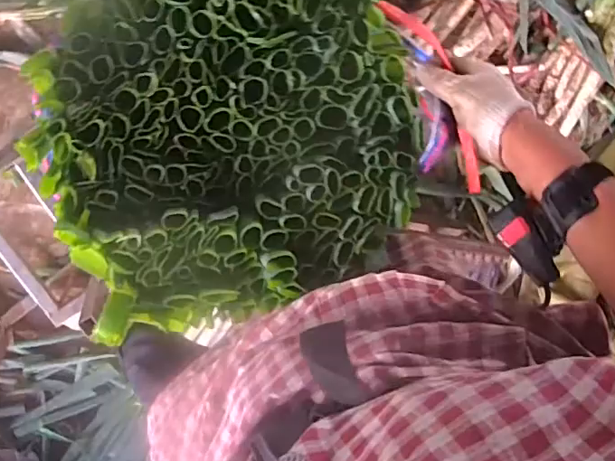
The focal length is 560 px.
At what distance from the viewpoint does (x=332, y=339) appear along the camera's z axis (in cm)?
34.3

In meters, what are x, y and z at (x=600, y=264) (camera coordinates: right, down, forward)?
(0.205, 0.026, 0.351)

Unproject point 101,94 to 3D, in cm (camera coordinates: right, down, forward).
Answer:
(-16.8, -11.2, 42.8)

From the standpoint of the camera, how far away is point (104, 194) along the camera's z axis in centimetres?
45.4

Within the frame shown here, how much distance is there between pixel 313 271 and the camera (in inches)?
20.07

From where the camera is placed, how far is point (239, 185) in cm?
48.5

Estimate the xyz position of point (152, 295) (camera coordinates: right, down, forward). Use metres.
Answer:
(-0.136, 0.059, 0.479)

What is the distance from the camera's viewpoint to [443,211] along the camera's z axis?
1.161 metres

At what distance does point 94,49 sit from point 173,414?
37.6cm

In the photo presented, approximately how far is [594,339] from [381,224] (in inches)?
8.55

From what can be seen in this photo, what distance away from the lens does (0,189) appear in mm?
947

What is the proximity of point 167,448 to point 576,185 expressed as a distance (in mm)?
461

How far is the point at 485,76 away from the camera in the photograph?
0.411 metres

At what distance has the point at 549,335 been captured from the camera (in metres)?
0.394

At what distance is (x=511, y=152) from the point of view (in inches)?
16.14
